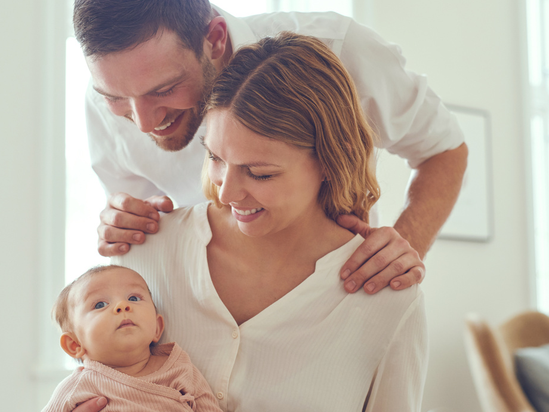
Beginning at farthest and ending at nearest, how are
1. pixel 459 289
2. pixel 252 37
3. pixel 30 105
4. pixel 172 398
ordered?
pixel 459 289
pixel 30 105
pixel 252 37
pixel 172 398

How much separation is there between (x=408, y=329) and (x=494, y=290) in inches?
124

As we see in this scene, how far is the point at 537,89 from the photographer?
518cm

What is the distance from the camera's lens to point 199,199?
194cm

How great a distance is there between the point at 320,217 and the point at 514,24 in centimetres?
358

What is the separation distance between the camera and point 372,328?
1.41m

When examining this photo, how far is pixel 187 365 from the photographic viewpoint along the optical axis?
1.38 m

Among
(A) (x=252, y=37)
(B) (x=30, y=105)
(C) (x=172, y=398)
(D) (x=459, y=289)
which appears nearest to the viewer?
(C) (x=172, y=398)

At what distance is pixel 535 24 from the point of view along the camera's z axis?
5.27m

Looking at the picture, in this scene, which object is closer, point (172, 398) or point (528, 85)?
point (172, 398)

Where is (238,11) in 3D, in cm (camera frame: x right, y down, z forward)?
(-18, -99, 389)

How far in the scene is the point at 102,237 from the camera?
1.59 meters

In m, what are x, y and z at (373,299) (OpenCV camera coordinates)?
(0.18, 0.17, 1.42)

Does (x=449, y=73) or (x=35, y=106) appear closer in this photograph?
(x=35, y=106)

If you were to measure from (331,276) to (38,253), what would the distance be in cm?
172

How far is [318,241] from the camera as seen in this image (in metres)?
1.50

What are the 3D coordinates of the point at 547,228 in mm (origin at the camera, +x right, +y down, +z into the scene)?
(1832, 150, 5188)

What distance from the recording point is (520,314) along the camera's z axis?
13.2 feet

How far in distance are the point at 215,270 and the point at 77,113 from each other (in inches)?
75.9

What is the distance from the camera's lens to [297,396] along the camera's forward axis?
1364 millimetres

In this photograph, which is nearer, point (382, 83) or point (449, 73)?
point (382, 83)

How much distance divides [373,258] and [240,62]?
0.44 m

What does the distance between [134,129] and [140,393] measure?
787mm
